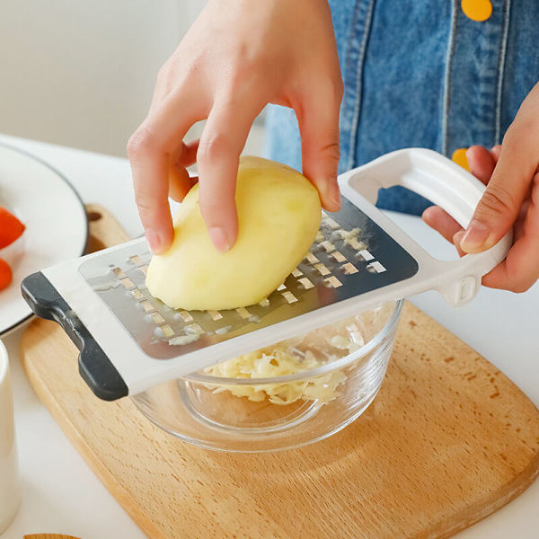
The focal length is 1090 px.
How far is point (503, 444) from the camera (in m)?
0.645
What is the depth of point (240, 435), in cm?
64.2
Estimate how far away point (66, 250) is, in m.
0.800
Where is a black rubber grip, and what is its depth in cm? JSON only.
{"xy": [77, 334], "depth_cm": 54.7}
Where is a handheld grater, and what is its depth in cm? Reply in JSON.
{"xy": [291, 310], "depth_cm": 57.6}
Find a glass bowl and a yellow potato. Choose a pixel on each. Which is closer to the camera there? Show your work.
Glass bowl: pixel (285, 398), depth ≈ 66.5 cm
Yellow potato: pixel (254, 249), depth ≈ 58.1 cm
Comparison: 58.1 < 66.5
Closer: yellow potato
